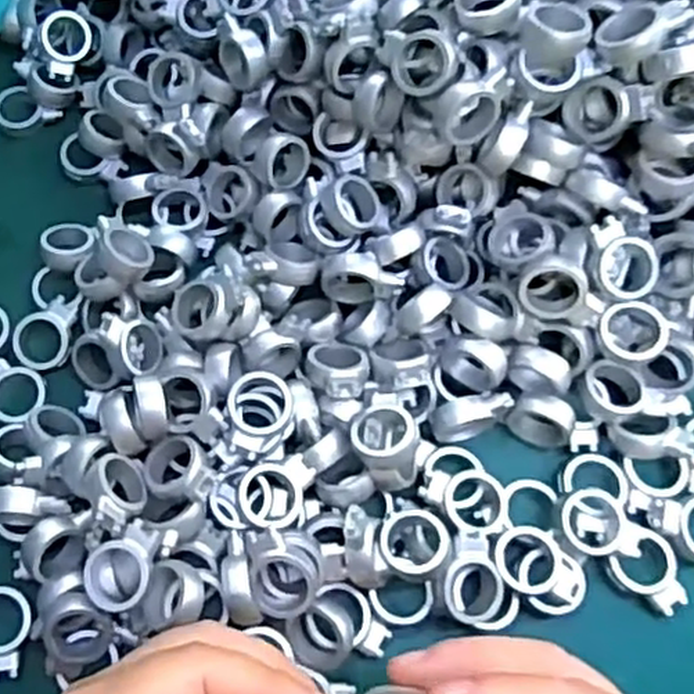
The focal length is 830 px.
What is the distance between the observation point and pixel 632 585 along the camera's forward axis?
1.196ft

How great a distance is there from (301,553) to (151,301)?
0.127 m

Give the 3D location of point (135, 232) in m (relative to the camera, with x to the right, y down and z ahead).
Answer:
(-0.097, -0.052, 0.363)

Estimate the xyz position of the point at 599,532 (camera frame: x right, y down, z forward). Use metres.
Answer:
(0.097, 0.074, 0.370)

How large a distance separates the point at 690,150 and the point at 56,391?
283 mm

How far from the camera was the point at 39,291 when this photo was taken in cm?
36.7

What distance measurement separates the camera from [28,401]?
1.149 ft

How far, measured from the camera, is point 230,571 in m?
0.322

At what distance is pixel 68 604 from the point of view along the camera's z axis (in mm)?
309

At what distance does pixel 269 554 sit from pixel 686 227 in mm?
221

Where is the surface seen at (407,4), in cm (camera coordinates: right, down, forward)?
(2.3, -14.8, 36.2)

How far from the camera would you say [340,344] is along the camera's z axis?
36.6 cm

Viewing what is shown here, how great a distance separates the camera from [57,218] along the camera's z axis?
15.24 inches

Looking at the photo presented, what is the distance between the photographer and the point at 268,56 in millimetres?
367

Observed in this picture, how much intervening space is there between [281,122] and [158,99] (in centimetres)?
6.1

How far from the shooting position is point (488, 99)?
0.351 meters

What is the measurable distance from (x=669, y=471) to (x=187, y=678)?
0.778ft

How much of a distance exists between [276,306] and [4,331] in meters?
0.124
